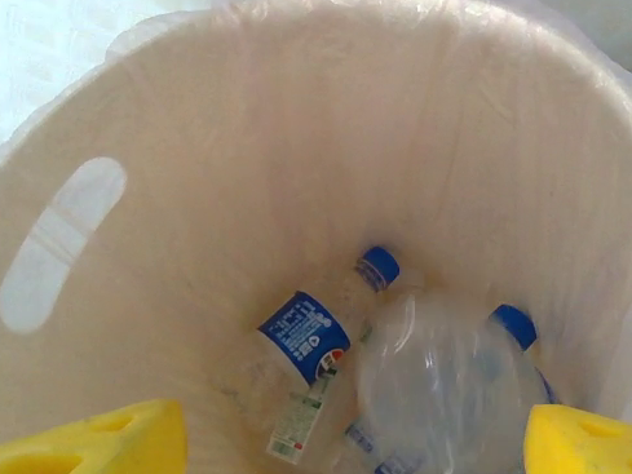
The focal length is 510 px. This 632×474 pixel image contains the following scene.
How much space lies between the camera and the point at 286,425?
1.169ft

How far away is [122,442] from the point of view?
76mm

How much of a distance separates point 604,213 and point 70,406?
0.242 metres

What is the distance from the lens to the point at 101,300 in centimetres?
26.7

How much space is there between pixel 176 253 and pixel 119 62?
0.380ft

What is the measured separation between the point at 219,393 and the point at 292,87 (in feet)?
0.685

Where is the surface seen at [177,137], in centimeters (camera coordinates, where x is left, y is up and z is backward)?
(7.0, 5.1, -26.4)

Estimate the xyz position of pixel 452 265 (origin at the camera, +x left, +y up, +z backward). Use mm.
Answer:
(-100, -21, -365)

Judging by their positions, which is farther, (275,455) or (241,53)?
(275,455)

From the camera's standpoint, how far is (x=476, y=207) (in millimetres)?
292

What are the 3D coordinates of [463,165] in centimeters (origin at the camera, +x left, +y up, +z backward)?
(-8.0, 3.9, -27.2)

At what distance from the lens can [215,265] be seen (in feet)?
1.087

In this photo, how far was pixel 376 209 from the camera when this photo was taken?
349 mm

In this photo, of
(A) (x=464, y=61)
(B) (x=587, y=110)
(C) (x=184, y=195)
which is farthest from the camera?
(C) (x=184, y=195)

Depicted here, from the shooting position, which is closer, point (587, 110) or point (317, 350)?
point (587, 110)

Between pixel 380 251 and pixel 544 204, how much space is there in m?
0.175

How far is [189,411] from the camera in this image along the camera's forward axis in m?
0.322

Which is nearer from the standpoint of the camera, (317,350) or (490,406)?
(490,406)

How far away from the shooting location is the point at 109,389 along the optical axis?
26.6cm

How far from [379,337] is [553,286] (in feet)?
0.456

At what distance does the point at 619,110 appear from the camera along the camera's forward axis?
5.98 inches

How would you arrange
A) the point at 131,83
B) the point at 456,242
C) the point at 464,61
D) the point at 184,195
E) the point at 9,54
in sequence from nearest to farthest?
1. the point at 464,61
2. the point at 131,83
3. the point at 184,195
4. the point at 456,242
5. the point at 9,54

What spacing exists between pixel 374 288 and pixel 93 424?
0.324m
